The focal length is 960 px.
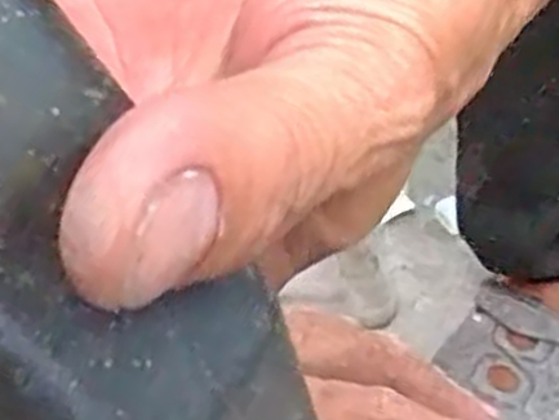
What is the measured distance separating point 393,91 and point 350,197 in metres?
0.032

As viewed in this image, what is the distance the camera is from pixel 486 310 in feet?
2.441

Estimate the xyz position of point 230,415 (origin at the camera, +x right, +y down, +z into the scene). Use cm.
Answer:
(-0.6, 2.6, 12.7)

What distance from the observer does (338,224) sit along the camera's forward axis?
0.540 feet

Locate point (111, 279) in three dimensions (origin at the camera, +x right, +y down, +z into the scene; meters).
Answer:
(-0.017, 0.007, 0.097)

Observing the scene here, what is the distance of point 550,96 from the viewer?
64.5 centimetres

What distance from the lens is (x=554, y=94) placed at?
642 mm

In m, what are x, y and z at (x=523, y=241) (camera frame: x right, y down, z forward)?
(0.183, 0.023, 0.720)

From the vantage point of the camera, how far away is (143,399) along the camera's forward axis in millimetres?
118

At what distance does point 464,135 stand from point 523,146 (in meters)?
0.044

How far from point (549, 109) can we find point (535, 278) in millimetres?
136

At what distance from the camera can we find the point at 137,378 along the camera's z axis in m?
0.118

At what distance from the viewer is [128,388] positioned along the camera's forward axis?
11.7cm

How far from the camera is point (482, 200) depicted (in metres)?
0.718

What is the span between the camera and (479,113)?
0.679 meters
